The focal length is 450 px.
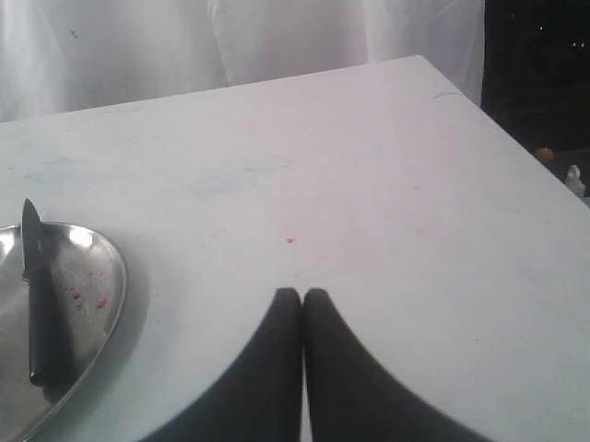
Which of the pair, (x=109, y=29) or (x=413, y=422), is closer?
(x=413, y=422)

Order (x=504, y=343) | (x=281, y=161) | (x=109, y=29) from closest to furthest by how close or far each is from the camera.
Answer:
(x=504, y=343)
(x=281, y=161)
(x=109, y=29)

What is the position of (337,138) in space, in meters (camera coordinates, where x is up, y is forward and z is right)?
(0.075, 0.542, 0.053)

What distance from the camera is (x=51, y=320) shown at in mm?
330

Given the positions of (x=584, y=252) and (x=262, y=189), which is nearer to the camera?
(x=584, y=252)

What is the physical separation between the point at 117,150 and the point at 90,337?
30.8 centimetres

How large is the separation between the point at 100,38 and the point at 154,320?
0.54 m

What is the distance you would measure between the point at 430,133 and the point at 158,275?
0.34m

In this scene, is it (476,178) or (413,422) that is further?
(476,178)

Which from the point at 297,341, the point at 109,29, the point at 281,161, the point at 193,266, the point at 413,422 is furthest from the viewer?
the point at 109,29

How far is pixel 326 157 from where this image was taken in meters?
0.51

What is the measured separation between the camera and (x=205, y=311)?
0.34m

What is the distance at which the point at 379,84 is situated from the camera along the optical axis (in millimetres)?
663

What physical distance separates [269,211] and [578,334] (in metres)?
0.26

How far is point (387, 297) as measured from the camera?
1.103 ft

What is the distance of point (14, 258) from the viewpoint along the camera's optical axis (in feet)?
1.33

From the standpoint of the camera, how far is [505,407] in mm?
264

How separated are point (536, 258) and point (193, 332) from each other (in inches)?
10.45

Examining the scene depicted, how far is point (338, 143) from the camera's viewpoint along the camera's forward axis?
534 mm

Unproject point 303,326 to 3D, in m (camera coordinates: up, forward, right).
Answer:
(-0.028, 0.103, 0.002)

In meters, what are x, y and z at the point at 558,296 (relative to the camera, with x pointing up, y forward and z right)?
(-0.067, 0.321, 0.185)

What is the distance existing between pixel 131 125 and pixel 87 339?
0.38 metres

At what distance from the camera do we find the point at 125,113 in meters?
0.67
